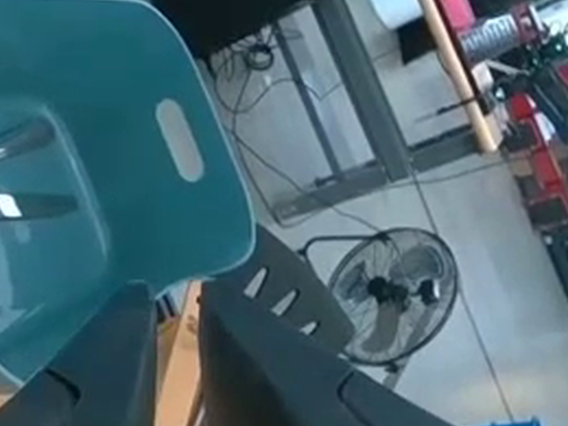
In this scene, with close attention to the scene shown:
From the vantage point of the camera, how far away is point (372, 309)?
9.017 feet

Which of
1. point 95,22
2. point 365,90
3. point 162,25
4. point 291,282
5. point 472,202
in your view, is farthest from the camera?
point 472,202

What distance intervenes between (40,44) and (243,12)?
7.071 feet

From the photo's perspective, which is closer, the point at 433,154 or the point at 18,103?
the point at 18,103

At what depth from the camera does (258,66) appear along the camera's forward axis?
3192mm

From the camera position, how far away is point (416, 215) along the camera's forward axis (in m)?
3.916

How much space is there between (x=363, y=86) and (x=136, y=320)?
2655mm

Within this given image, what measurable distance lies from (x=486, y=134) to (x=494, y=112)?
253 millimetres

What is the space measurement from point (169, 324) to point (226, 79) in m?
2.616

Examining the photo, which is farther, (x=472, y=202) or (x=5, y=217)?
(x=472, y=202)

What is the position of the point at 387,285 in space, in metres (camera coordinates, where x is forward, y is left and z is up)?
(2.767, -0.362, -0.262)

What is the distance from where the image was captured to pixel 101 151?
0.517m

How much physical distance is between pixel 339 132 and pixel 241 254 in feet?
9.244

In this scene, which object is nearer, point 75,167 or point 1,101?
point 1,101

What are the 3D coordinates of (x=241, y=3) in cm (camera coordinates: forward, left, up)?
(247.6, 15.1, 73.0)

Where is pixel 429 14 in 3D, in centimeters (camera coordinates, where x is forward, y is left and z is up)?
(249.2, -46.5, 66.1)

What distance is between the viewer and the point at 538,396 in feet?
14.733

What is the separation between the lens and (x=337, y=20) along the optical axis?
8.514 ft

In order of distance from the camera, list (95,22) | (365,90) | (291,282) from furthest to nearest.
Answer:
(365,90) → (291,282) → (95,22)

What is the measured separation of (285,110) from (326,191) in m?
0.461

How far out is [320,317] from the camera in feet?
1.733

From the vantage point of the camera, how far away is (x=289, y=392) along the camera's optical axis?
0.239 feet

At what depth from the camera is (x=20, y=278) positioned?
1.425ft
